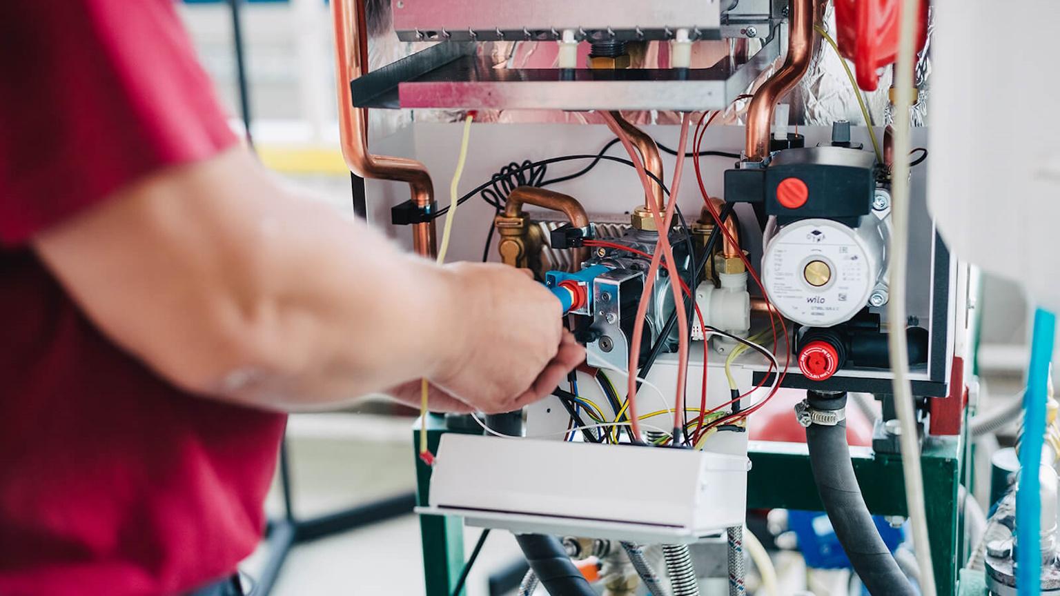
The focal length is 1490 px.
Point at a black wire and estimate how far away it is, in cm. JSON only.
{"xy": [698, 154], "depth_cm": 118.2}
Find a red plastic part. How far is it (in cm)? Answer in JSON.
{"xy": [950, 403], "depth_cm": 114.6}
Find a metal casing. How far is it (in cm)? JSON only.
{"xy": [579, 494], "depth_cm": 98.7}
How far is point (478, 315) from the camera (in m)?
0.895
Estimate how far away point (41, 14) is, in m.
0.718
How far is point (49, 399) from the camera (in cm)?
77.8
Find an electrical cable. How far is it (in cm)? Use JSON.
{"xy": [442, 260], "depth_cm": 111.5}
